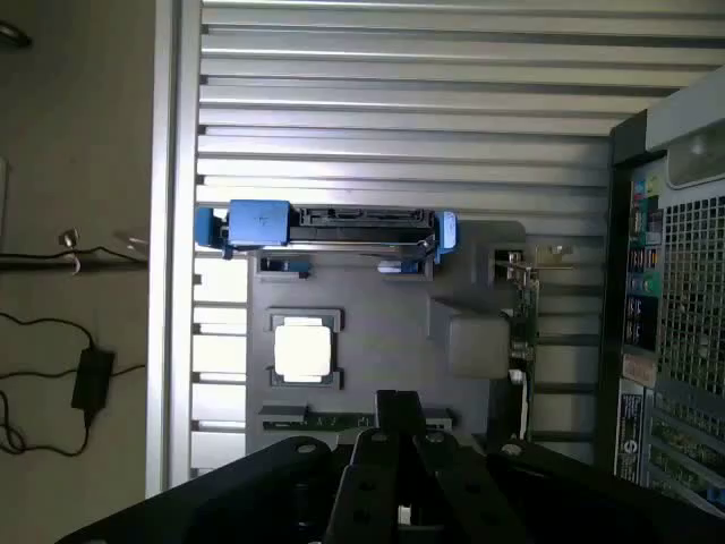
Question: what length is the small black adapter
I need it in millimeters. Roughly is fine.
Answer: about 205 mm

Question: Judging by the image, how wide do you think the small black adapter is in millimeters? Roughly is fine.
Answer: about 90 mm

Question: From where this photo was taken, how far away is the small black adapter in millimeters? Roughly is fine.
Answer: about 1199 mm

